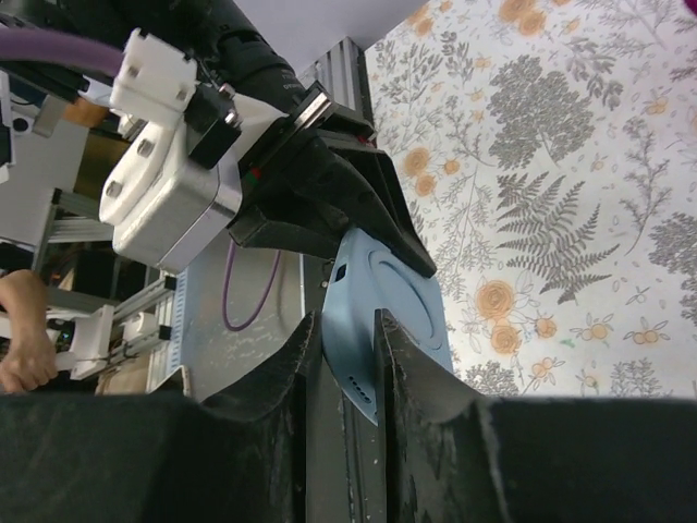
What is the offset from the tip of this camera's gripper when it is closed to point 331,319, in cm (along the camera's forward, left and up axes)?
(1.1, 0.6, -0.1)

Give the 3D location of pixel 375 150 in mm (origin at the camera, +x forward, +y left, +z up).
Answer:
(240, -13, 65)

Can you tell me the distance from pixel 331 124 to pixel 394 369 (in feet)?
0.517

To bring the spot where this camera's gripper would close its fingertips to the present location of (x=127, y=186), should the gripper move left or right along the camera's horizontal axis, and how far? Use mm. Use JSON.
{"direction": "left", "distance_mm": 70}

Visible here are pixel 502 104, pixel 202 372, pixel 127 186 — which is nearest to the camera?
pixel 127 186

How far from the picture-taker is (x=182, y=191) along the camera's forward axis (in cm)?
12.7

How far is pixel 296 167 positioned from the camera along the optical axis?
0.574 ft

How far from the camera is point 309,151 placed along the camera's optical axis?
0.566 feet

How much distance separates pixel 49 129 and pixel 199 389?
1.792ft

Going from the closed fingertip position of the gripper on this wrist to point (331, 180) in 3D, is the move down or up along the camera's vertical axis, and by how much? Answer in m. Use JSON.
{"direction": "up", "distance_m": 0.056}

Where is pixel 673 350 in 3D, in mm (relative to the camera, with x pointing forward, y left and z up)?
(324, -246, -65)

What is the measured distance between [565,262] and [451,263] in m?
0.119

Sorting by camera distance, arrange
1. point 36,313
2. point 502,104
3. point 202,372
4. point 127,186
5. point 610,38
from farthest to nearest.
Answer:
point 36,313 → point 202,372 → point 502,104 → point 610,38 → point 127,186

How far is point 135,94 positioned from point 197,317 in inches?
29.13

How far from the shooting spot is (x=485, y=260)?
448 mm

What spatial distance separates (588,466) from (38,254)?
240.8 cm

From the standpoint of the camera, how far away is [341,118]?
217mm

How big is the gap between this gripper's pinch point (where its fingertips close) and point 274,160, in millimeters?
76

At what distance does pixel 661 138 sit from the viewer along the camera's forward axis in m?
0.369

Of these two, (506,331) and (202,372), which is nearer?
(506,331)

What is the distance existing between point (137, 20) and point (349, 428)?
447 millimetres

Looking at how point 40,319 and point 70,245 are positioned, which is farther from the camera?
point 70,245

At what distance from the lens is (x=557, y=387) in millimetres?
369

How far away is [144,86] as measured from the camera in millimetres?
109

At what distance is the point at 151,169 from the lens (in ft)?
0.426

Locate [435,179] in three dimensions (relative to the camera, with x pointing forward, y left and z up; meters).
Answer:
(0.522, -0.101, 0.106)

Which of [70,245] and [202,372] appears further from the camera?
[70,245]
